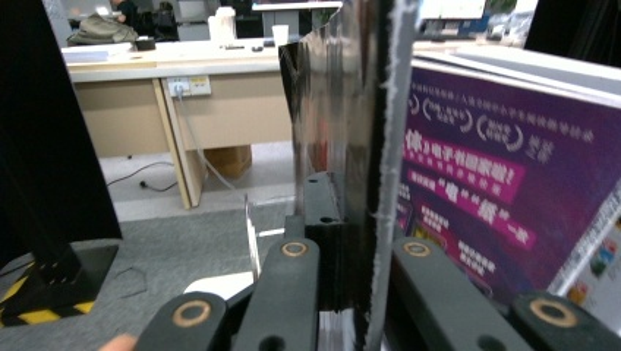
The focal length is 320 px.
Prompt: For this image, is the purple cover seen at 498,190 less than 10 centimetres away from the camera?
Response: no

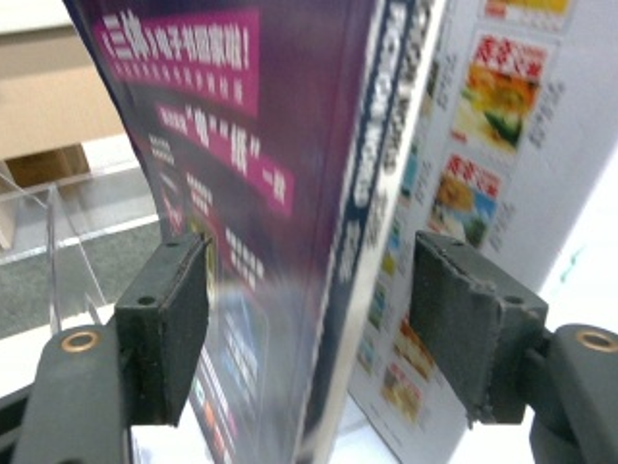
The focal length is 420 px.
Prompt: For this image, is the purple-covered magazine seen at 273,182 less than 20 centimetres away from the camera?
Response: yes

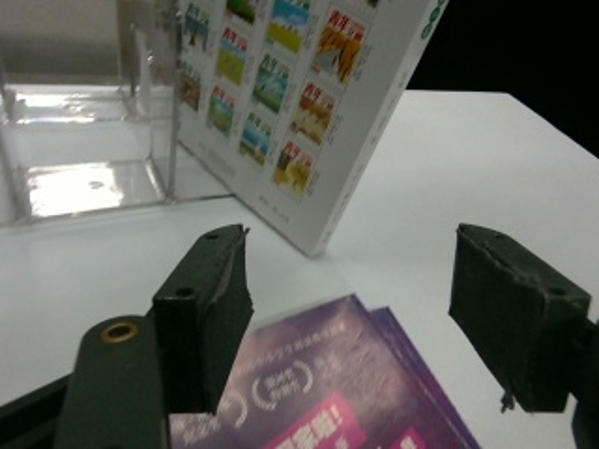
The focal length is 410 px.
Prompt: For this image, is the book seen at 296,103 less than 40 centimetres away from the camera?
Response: yes

